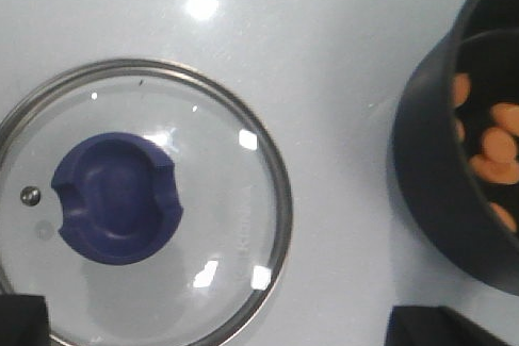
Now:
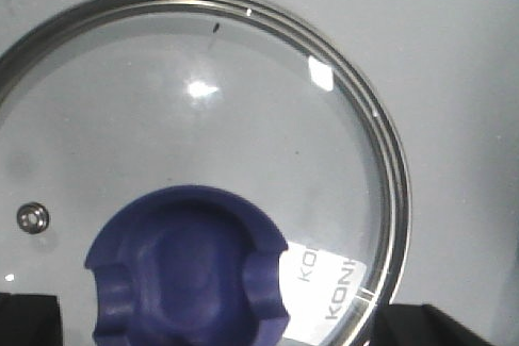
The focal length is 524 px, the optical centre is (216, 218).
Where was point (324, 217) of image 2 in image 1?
[233, 192]
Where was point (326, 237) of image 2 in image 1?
[238, 206]
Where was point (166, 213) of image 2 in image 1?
[97, 150]
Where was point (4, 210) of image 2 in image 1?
[20, 210]
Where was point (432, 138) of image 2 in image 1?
[296, 132]
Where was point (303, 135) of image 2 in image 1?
[207, 140]
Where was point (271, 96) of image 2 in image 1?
[182, 119]
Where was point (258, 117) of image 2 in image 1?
[176, 132]
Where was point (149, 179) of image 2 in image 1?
hidden
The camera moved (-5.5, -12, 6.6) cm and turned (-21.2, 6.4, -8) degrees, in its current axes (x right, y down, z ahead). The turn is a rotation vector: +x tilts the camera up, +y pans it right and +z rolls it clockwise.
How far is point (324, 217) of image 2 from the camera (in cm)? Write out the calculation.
Match in image 1: (233, 192)
Lens distortion: small
Corrected for the turn = (233, 192) rotated by (21.2, -6.4, 8) degrees = (191, -17)
Disparity in y = -17 − 217 = -234 px
Pixels from centre = -17 − 218 = -235 px
Depth = (focal length × move down − pixels from centre × move ahead) / disparity = (524 × (-12) − (-235) × 6.6) / (-234) = (-6288 − (-1551)) / (-234) = -4737 / (-234) = 20.2 cm
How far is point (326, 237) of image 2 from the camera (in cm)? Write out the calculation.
Match in image 1: (238, 206)
Lens distortion: small
Corrected for the turn = (238, 206) rotated by (21.2, -6.4, 8) degrees = (194, 0)
Disparity in y = 0 − 237 = -237 px
Pixels from centre = 0 − 218 = -218 px
Depth = (focal length × move down − pixels from centre × move ahead) / disparity = (524 × (-12) − (-218) × 6.6) / (-237) = (-6288 − (-1438.8)) / (-237) = -4849.2 / (-237) = 20.5 cm
